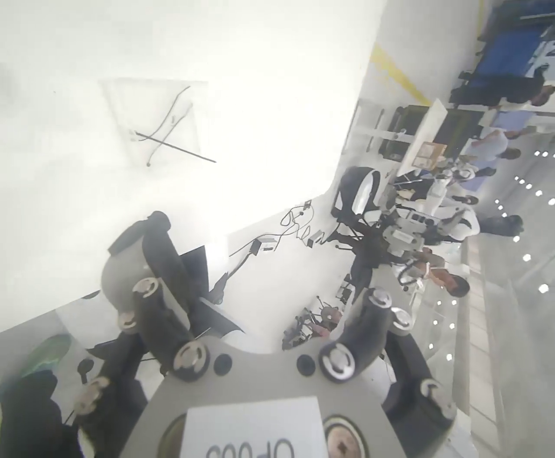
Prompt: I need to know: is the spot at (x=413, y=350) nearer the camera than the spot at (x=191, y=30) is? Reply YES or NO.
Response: YES

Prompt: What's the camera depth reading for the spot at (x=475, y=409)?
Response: approx. 3.86 m

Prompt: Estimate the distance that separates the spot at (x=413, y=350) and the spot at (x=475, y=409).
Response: approx. 6.66 m

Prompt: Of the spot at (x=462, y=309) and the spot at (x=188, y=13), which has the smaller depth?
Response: the spot at (x=188, y=13)

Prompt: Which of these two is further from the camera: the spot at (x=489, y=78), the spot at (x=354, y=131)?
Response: the spot at (x=489, y=78)

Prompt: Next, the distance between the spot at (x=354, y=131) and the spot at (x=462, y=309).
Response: approx. 5.90 m

